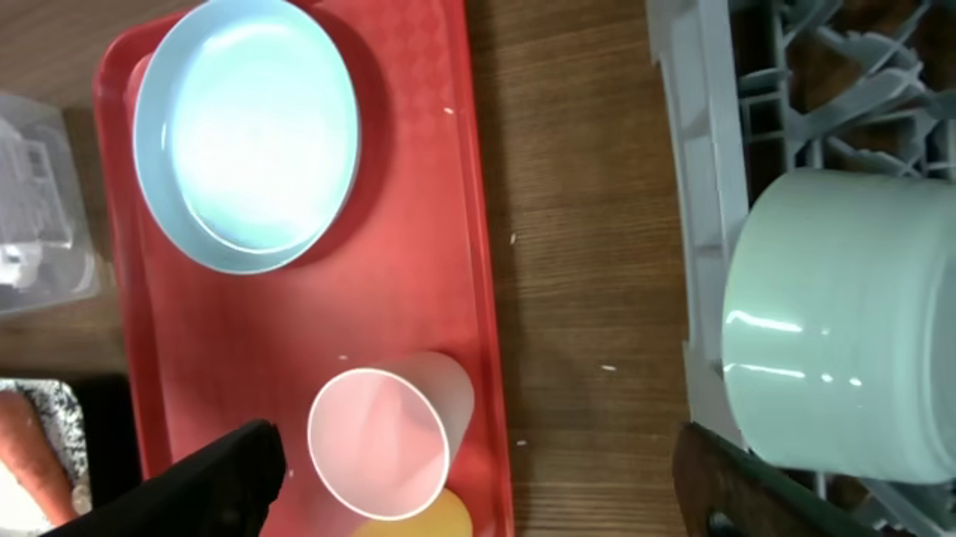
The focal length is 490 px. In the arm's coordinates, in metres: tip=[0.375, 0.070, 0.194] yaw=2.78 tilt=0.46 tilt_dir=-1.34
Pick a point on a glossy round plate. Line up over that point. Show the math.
Glossy round plate: pixel (247, 109)
Where the gripper would land: (564, 308)
Offset right in the picture ≈ -0.221 m
Offset up in the picture ≈ 0.132 m
Picture right, in the arm's axes = (cos(yaw), sin(yaw)) = (cos(2.78), sin(2.78)) = (-0.935, 0.354)
Picture up, in the arm's axes = (-sin(yaw), cos(yaw)) = (-0.354, -0.935)
Move = offset right × picture right + offset up × picture up = -0.221 × (-0.935, 0.354) + 0.132 × (-0.354, -0.935) = (0.160, -0.202) m
New position = tip + move = (0.375, 0.070) + (0.160, -0.202) = (0.535, -0.132) m
Length of the move = √(0.160² + (-0.202)²) = 0.258 m
Lined up already (within 0.02 m)? 0.258 ≥ 0.02, so no
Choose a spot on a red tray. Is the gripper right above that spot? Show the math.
Red tray: pixel (241, 342)
Where the gripper would land: (564, 308)
Offset right in the picture ≈ -0.237 m
Offset up in the picture ≈ -0.036 m
Picture right, in the arm's axes = (cos(yaw), sin(yaw)) = (cos(2.78), sin(2.78)) = (-0.935, 0.354)
Picture up, in the arm's axes = (-sin(yaw), cos(yaw)) = (-0.354, -0.935)
Move = offset right × picture right + offset up × picture up = -0.237 × (-0.935, 0.354) + (-0.036) × (-0.354, -0.935) = (0.234, -0.050) m
New position = tip + move = (0.375, 0.070) + (0.234, -0.050) = (0.609, 0.020) m
Length of the move = √(0.234² + (-0.050)²) = 0.239 m
Lined up (within 0.02 m)? 0.239 ≥ 0.02, so no
